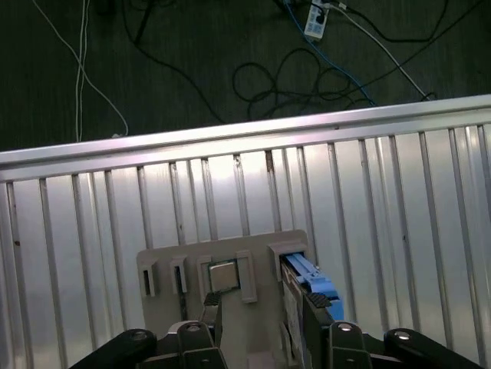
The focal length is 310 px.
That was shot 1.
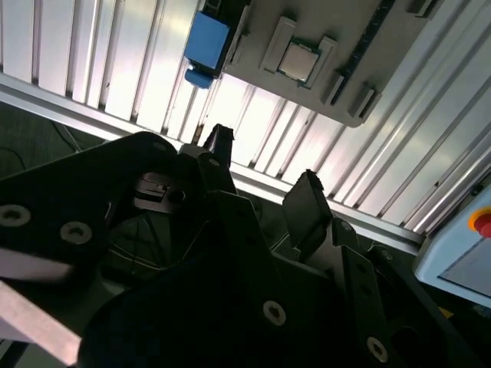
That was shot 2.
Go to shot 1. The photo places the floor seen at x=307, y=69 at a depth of 4.1 ft.
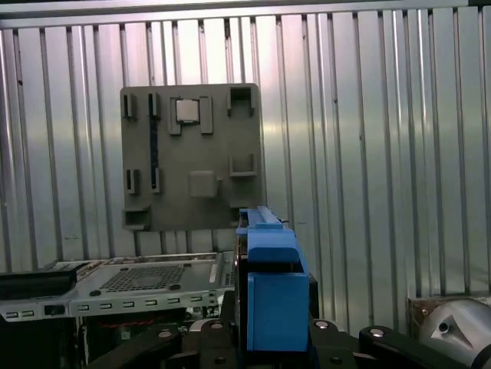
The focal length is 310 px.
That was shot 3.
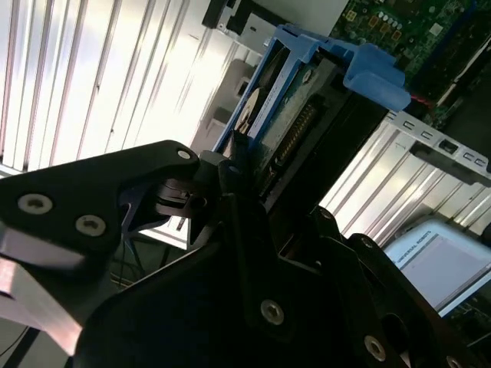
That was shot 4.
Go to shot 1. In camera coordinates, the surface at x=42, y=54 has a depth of 4.0 ft.
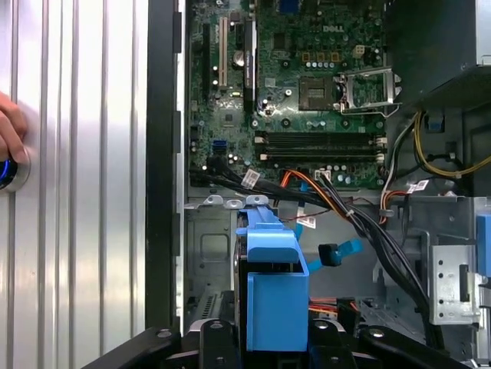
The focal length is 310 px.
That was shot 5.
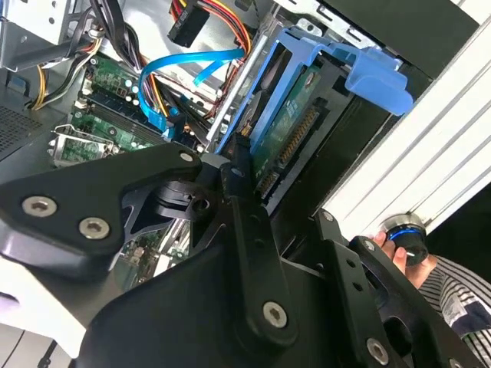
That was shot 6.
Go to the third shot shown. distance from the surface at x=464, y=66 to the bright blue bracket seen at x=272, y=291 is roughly 1.8 ft
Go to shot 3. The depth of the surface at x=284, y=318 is 0.3 ft.
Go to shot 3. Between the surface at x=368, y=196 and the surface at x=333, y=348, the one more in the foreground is the surface at x=333, y=348.
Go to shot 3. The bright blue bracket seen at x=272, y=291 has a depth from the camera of 0.3 ft.
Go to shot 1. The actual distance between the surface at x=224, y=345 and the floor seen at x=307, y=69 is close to 3.7 ft.
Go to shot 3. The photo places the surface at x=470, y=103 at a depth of 1.6 ft.
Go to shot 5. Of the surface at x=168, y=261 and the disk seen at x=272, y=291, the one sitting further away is the surface at x=168, y=261.
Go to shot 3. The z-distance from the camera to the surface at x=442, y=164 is 1.6 ft.
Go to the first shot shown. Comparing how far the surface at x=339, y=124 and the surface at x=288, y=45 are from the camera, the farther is the surface at x=288, y=45.
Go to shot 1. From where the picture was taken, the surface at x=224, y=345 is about 1.2 ft away.
